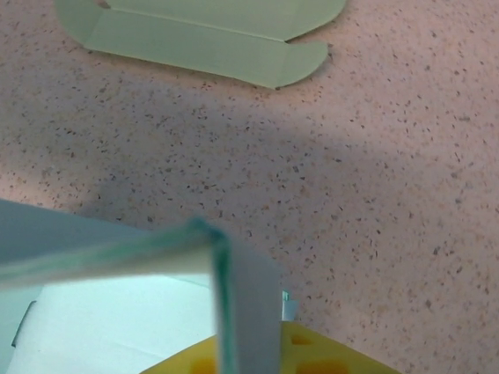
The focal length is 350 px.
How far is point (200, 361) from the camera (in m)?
0.070
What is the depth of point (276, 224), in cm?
21.2
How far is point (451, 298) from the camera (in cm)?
19.4
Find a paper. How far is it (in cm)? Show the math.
Pixel: (233, 39)
Opposite edges: (82, 44), (326, 44)
Apparent span = 326 − 82 = 244 px
Real span ≈ 17.8 cm
Depth = focal length × real span ÷ apparent span = 350 × 17.8 ÷ 244 = 25.5 cm
